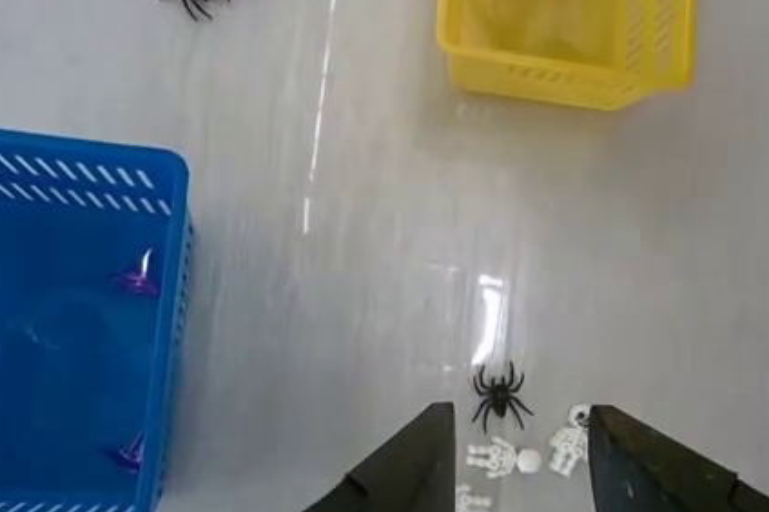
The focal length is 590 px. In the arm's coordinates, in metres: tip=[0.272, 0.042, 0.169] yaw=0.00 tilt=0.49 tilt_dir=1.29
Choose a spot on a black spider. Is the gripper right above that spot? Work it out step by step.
Black spider: at (496, 393)
Where the gripper would land: (440, 411)
Gap right in the picture: about 0.027 m
Gap up in the picture: about 0.009 m
Picture right, in the arm's axes = (cos(yaw), sin(yaw)) = (cos(0.00), sin(0.00)) = (1.000, 0.000)
Picture up, in the arm's axes = (-sin(yaw), cos(yaw)) = (0.000, 1.000)
Move = gap right * picture right + gap up * picture up = 0.027 * (1.000, 0.000) + 0.009 * (0.000, 1.000) = (0.027, 0.009) m
Target = tip + move = (0.272, 0.042) + (0.027, 0.009) = (0.299, 0.051) m
Distance to move = sqrt(0.027^2 + 0.009^2) = 0.028 m
Lined up (within 0.02 m)? 0.028 >= 0.02, so no
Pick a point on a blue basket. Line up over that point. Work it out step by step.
Blue basket: at (33, 349)
Where the gripper would land: (440, 411)
Gap right in the picture: about -0.178 m
Gap up in the picture: about 0.027 m
Picture right, in the arm's axes = (cos(yaw), sin(yaw)) = (cos(0.00), sin(0.00)) = (1.000, 0.000)
Picture up, in the arm's axes = (-sin(yaw), cos(yaw)) = (0.000, 1.000)
Move = gap right * picture right + gap up * picture up = -0.178 * (1.000, 0.000) + 0.027 * (0.000, 1.000) = (-0.178, 0.027) m
Target = tip + move = (0.272, 0.042) + (-0.178, 0.027) = (0.094, 0.069) m
Distance to move = sqrt((-0.178)^2 + 0.027^2) = 0.180 m
Lined up before the move (within 0.02 m)? 0.180 >= 0.02, so no
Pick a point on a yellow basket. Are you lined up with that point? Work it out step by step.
Yellow basket: at (613, 46)
Where the gripper would land: (440, 411)
Gap right in the picture: about 0.089 m
Gap up in the picture: about 0.189 m
Picture right, in the arm's axes = (cos(yaw), sin(yaw)) = (cos(0.00), sin(0.00)) = (1.000, 0.000)
Picture up, in the arm's axes = (-sin(yaw), cos(yaw)) = (0.000, 1.000)
Move = gap right * picture right + gap up * picture up = 0.089 * (1.000, 0.000) + 0.189 * (0.000, 1.000) = (0.089, 0.189) m
Target = tip + move = (0.272, 0.042) + (0.089, 0.189) = (0.361, 0.231) m
Distance to move = sqrt(0.089^2 + 0.189^2) = 0.209 m
Lined up (within 0.02 m)? 0.209 >= 0.02, so no
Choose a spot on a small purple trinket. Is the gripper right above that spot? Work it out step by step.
Small purple trinket: at (133, 278)
Where the gripper would land: (440, 411)
Gap right in the picture: about -0.138 m
Gap up in the picture: about 0.059 m
Picture right, in the arm's axes = (cos(yaw), sin(yaw)) = (cos(0.00), sin(0.00)) = (1.000, 0.000)
Picture up, in the arm's axes = (-sin(yaw), cos(yaw)) = (0.000, 1.000)
Move = gap right * picture right + gap up * picture up = -0.138 * (1.000, 0.000) + 0.059 * (0.000, 1.000) = (-0.138, 0.059) m
Target = tip + move = (0.272, 0.042) + (-0.138, 0.059) = (0.134, 0.101) m
Distance to move = sqrt((-0.138)^2 + 0.059^2) = 0.150 m
Lined up (within 0.02 m)? 0.150 >= 0.02, so no
